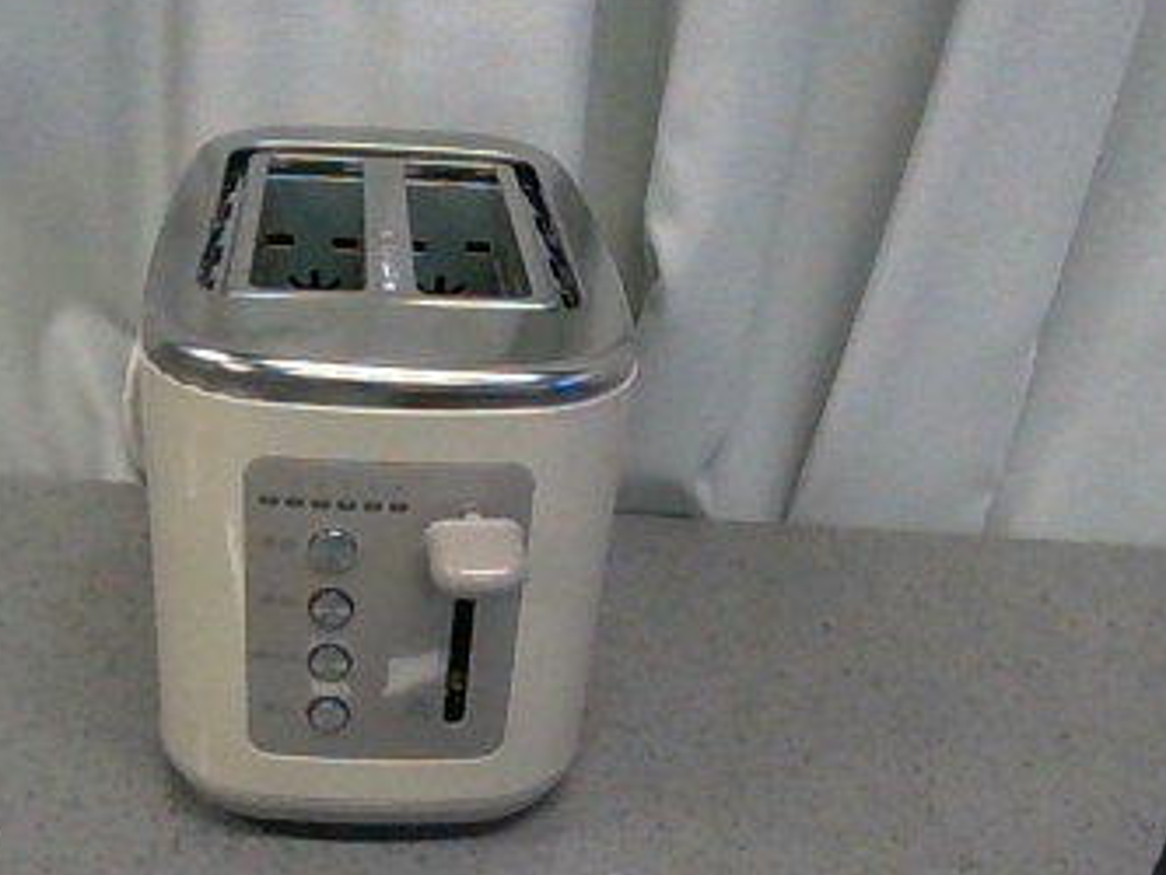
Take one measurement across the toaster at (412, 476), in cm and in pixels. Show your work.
Real size ≈ 14.2 cm
Edge pixels: (145, 476), (618, 476)
Size in pixels = 618 - 145 = 473 px
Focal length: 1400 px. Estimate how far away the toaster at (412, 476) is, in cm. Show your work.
Depth = focal length × real size / size in pixels = 1400 × 14.2 / 473 = 42.0 cm
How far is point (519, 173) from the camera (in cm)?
55.5
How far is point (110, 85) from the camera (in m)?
0.619
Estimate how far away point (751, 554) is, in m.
0.682
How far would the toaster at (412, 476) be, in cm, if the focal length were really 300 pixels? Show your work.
Depth = focal length × real size / size in pixels = 300 × 14.2 / 473 = 9.0 cm
